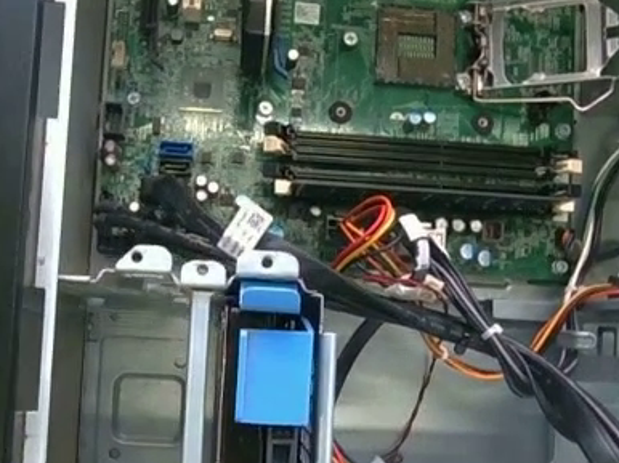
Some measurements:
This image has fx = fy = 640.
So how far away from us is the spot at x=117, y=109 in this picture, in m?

0.311 m

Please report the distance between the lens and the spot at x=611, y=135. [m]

0.364 m

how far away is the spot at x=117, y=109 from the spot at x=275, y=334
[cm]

18.2 cm

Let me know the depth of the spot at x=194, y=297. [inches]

7.0 in

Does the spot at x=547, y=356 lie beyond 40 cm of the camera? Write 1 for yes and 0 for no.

0

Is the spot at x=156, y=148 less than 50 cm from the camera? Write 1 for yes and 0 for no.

1

